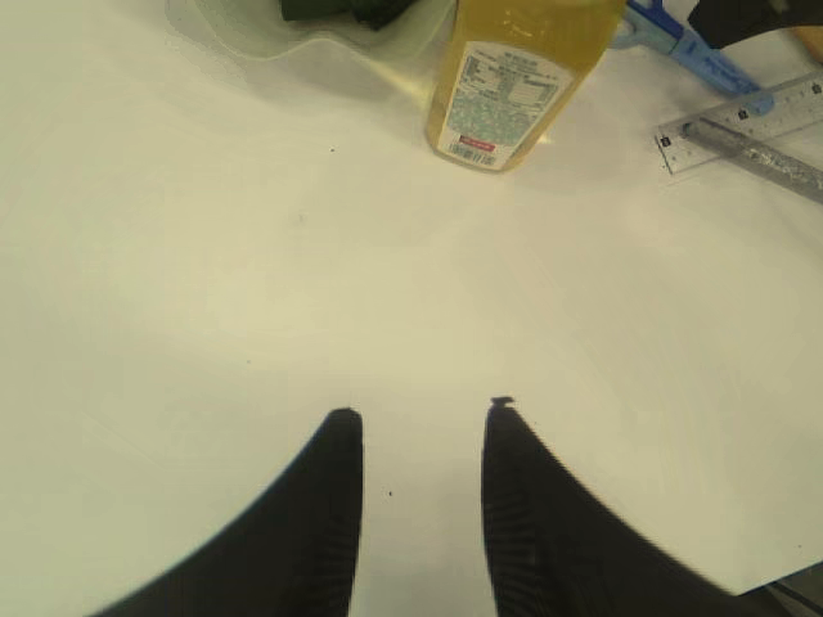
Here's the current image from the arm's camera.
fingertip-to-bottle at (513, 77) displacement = Right: 36 mm, then up: 61 mm, then forward: 160 mm.
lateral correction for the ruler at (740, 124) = Right.
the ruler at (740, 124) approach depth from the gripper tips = 283 mm.
